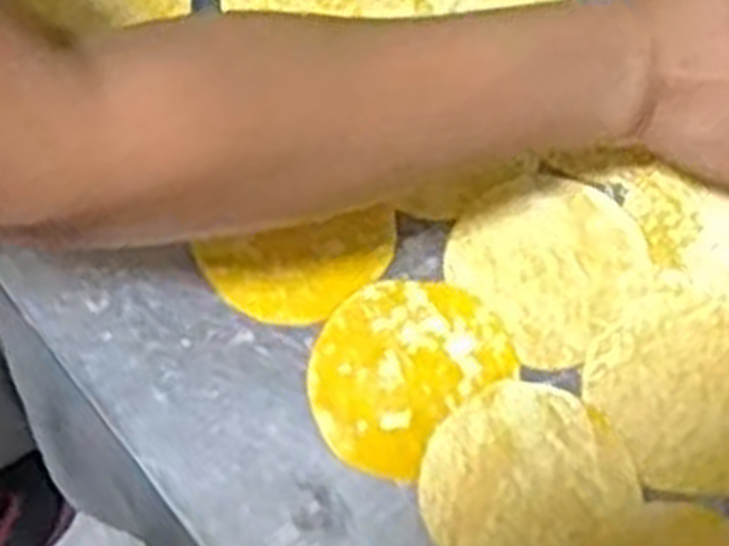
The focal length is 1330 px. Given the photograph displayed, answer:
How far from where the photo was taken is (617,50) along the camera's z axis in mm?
475

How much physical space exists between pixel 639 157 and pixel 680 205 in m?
0.03

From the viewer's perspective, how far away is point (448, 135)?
1.445 feet

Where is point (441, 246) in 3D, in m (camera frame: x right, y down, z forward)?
(0.032, -0.011, 0.561)

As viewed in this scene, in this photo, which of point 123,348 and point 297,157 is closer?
point 297,157

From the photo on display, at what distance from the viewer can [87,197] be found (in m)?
0.38

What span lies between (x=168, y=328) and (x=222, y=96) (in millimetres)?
175

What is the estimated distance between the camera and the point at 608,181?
0.58 meters

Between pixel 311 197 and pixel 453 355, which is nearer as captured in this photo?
pixel 311 197

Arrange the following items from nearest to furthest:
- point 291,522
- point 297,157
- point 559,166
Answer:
point 297,157 < point 291,522 < point 559,166

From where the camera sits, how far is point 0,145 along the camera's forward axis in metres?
0.35

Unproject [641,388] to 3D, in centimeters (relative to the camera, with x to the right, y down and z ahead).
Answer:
(11.1, 4.6, 54.2)

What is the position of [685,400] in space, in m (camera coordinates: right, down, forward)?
(0.129, 0.051, 0.541)

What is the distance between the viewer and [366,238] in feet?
1.83

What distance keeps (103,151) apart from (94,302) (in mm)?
186

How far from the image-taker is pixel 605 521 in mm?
521

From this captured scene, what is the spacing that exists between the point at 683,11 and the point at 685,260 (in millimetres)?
118

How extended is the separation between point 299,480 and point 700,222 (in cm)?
20.3

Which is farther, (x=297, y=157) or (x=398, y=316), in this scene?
(x=398, y=316)

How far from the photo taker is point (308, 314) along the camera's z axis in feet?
1.80

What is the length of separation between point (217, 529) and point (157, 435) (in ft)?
0.15

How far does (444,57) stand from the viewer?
0.44 m

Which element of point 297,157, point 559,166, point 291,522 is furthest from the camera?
point 559,166
